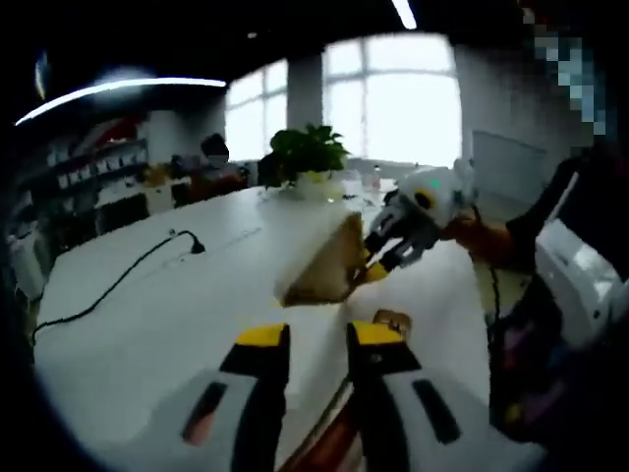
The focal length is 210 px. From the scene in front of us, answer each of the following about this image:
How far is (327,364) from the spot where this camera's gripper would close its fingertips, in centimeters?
11.6

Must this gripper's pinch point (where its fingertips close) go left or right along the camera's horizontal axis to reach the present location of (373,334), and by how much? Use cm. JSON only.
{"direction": "right", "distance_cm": 3.0}

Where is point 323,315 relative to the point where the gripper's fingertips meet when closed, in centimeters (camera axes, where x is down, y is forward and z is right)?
(6.2, 14.6, 0.7)

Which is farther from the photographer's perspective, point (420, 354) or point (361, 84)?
point (361, 84)

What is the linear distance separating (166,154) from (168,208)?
7.327ft

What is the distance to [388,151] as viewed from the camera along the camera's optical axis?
2178mm

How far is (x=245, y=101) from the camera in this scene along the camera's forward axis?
2943 mm

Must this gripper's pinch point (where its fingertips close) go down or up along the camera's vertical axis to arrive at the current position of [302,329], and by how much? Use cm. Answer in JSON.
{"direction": "down", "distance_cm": 7.2}

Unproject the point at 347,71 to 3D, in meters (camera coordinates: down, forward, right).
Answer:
(-2.081, 2.017, 0.346)

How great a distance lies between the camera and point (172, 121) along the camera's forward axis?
3.118 meters

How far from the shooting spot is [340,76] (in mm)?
2089

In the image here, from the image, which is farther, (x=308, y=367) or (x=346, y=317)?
(x=346, y=317)

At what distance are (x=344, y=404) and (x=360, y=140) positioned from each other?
255.7 centimetres

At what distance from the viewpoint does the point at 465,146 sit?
167.6 centimetres

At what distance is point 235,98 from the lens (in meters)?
3.023

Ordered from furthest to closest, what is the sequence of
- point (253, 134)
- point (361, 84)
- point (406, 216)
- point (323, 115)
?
1. point (253, 134)
2. point (323, 115)
3. point (361, 84)
4. point (406, 216)

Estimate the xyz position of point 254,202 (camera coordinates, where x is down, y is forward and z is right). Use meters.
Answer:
(-0.145, 0.901, -0.303)

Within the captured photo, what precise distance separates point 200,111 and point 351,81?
12.066 ft

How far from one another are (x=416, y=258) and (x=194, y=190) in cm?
174.1

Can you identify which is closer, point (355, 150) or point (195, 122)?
point (355, 150)

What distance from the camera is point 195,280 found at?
1.053ft

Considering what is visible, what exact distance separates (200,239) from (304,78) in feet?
9.383

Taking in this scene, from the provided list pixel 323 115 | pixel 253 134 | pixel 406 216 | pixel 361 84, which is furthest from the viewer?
pixel 253 134

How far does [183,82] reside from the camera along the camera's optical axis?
7.266 feet

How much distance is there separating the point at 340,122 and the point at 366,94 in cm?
49.9

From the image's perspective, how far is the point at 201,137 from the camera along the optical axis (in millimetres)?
3727

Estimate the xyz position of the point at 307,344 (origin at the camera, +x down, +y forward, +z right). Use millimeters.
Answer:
(132, 220, -16)
